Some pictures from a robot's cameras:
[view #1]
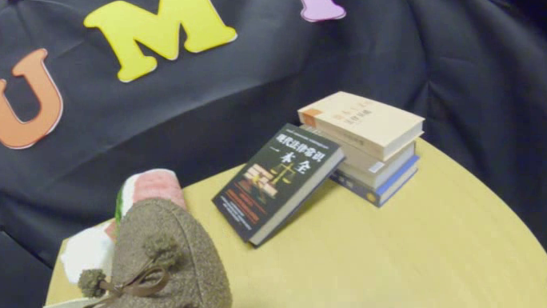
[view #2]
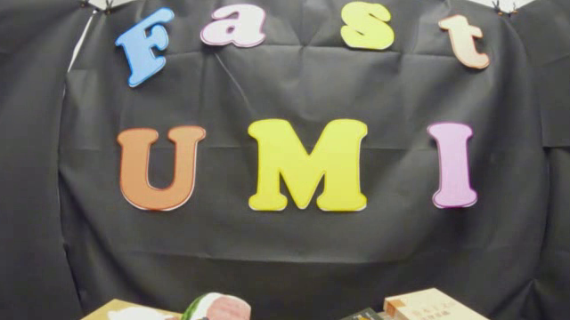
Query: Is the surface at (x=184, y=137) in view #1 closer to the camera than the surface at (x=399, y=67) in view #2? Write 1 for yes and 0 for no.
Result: 1
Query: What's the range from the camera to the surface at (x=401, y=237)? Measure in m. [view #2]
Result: roughly 0.761 m
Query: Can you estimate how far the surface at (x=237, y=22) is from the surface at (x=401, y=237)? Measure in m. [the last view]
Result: roughly 0.974 m
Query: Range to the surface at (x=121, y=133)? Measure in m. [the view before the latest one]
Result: roughly 0.650 m
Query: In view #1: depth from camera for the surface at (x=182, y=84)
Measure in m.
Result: roughly 0.663 m
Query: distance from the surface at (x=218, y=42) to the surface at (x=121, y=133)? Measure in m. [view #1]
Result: roughly 0.403 m
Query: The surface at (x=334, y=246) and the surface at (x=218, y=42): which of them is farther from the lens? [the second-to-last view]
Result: the surface at (x=218, y=42)
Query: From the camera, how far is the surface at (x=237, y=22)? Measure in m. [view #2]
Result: roughly 0.898 m
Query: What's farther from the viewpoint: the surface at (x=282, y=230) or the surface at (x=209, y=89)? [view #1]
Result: the surface at (x=209, y=89)
